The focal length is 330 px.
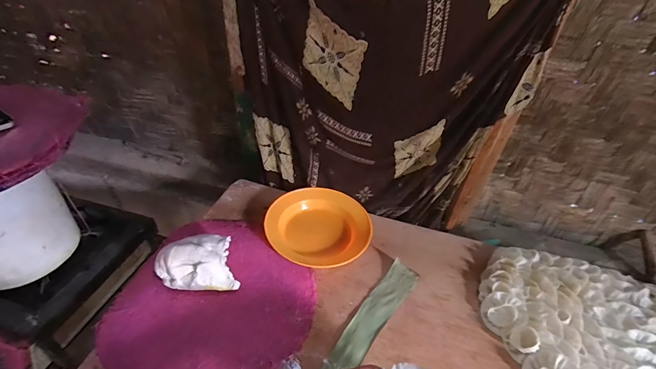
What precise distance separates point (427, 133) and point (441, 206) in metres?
0.178

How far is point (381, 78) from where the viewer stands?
23.77 inches

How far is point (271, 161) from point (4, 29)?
1012 millimetres

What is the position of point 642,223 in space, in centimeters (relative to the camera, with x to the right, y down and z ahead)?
(74.2, 9.1, 77.9)

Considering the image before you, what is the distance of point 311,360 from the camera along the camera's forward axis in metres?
0.510

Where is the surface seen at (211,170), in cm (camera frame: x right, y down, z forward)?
(-35.9, -4.2, 101.7)

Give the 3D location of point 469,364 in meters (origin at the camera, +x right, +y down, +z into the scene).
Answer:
(0.231, 0.294, 0.540)

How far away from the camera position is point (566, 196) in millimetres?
795

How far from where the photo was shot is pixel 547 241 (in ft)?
2.833

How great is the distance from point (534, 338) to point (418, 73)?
1.586ft

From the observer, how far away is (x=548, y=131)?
2.359 ft

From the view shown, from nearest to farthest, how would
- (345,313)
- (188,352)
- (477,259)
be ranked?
(188,352), (345,313), (477,259)

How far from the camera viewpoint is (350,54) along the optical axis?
0.588 metres

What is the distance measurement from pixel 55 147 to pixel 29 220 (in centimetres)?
15.0

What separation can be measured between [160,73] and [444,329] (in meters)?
0.949

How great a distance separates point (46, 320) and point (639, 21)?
114.6 centimetres

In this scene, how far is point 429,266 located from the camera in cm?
67.2

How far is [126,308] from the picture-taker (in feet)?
1.818

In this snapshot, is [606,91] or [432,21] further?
[606,91]

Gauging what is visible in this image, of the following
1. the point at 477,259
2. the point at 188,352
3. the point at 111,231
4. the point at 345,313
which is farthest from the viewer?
the point at 111,231

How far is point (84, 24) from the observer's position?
2.913 feet

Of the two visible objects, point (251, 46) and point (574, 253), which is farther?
point (574, 253)

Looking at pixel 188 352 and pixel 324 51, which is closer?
pixel 188 352
